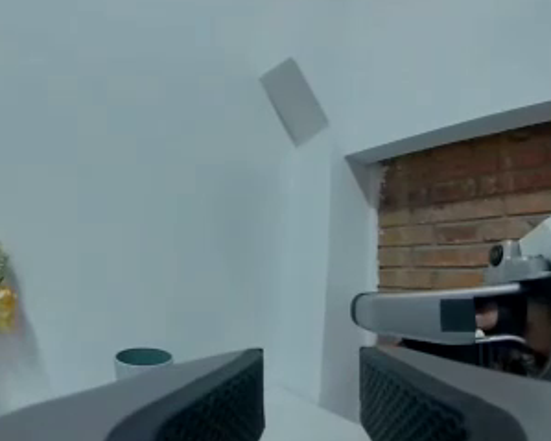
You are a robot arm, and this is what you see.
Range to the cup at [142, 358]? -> 36.5 cm.
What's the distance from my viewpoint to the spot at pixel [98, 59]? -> 49.9 cm or so.
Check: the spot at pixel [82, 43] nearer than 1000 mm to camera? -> yes
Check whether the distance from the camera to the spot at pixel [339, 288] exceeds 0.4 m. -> yes
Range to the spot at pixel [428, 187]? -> The spot at pixel [428, 187] sits about 67.6 cm away.
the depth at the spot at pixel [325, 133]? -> It's about 73.4 cm away.
